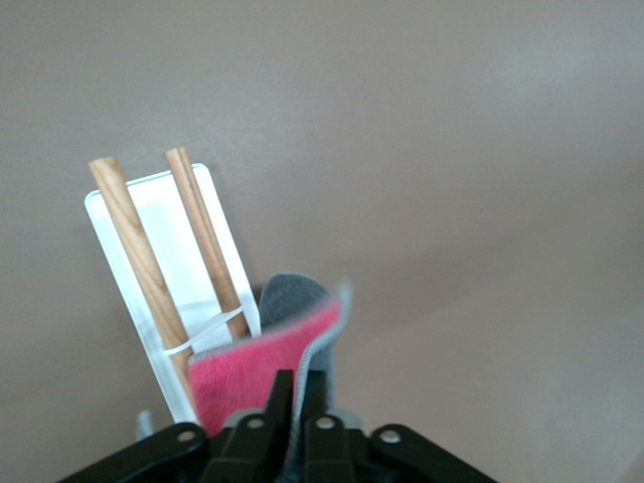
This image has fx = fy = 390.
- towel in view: yep
